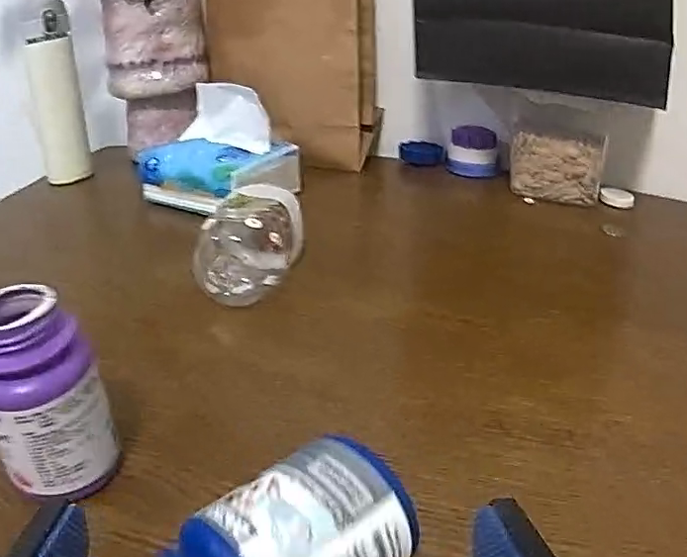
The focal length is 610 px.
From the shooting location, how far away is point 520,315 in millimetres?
422

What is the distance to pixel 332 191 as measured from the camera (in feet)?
2.105

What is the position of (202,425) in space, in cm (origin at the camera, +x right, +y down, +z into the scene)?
(-7.7, 8.1, 32.1)

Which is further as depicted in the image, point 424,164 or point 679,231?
point 424,164

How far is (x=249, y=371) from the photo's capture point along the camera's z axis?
367 mm

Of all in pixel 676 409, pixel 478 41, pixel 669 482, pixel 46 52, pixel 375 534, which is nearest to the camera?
pixel 375 534

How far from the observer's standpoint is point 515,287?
457mm

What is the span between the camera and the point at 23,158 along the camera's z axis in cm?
98.5

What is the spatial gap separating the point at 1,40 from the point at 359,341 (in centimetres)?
89.5

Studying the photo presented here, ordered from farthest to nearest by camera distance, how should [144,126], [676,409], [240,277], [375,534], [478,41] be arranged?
[144,126] → [478,41] → [240,277] → [676,409] → [375,534]

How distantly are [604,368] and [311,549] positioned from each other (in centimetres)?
25.4

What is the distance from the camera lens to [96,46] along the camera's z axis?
32.66 inches

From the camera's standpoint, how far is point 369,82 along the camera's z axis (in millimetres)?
692

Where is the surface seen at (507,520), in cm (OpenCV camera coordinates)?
(3.1, 4.4, 10.4)

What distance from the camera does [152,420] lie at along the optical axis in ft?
1.065

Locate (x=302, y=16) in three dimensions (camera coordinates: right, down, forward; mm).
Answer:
(-41, -303, 654)

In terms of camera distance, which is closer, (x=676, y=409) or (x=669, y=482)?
(x=669, y=482)

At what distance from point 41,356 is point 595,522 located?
266mm

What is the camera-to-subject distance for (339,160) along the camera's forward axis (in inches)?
27.68

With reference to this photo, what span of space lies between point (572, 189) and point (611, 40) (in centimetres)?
17.2

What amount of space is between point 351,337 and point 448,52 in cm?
32.6

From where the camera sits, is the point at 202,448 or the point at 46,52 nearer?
the point at 202,448

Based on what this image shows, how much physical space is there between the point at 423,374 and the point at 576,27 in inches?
14.17
